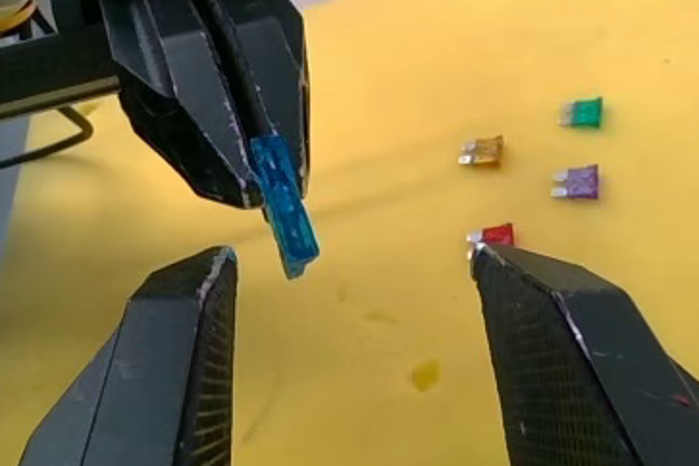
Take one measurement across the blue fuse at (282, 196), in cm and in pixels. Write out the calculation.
Actual size: about 2.1 cm
Edges: (266, 137), (303, 272)
Size in pixels = sqrt((303 - 266)^2 + (272 - 137)^2) = 140 px
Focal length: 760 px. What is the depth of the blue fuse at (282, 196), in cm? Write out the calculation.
Depth = focal length * actual size / size in pixels = 760 * 2.1 / 140 = 11.4 cm
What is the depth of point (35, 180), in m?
0.417
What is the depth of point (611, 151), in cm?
33.2
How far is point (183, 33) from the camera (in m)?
0.136
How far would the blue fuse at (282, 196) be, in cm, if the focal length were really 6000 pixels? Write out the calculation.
Depth = focal length * actual size / size in pixels = 6000 * 2.1 / 140 = 90.0 cm
